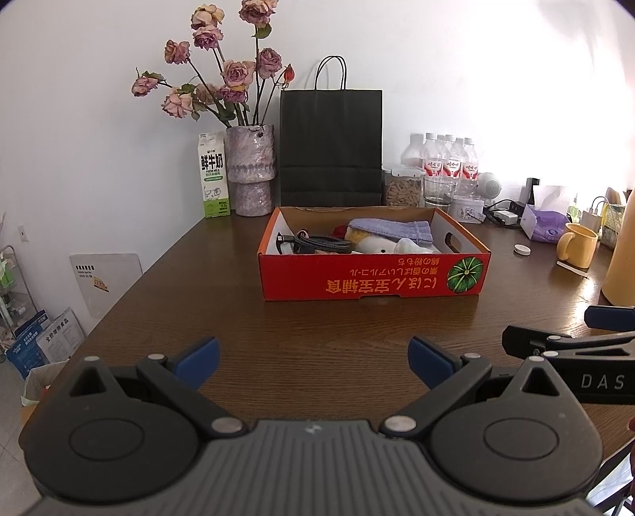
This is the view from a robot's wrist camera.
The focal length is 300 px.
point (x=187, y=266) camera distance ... 20.3 inches
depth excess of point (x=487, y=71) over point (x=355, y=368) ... 13.7 inches
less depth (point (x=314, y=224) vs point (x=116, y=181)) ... point (x=314, y=224)
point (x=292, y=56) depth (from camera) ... 26.5 inches
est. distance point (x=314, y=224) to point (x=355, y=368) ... 13.9 inches
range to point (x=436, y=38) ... 24.2 inches
